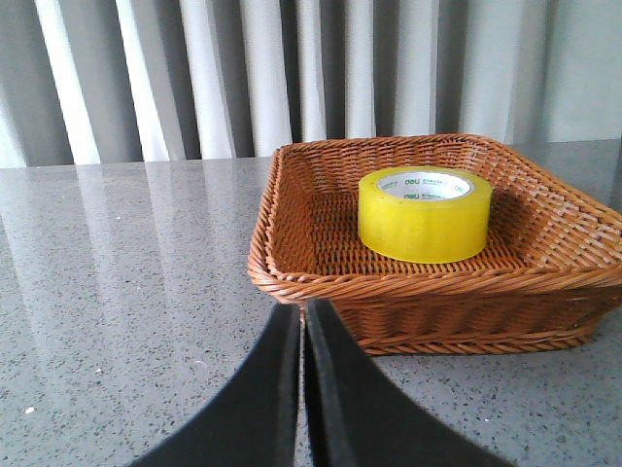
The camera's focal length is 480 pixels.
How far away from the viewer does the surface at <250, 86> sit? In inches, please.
29.7

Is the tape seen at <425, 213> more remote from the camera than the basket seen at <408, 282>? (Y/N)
Y

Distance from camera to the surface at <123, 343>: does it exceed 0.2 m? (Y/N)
Y

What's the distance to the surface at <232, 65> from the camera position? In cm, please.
74.8

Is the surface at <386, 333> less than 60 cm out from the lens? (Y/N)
Y

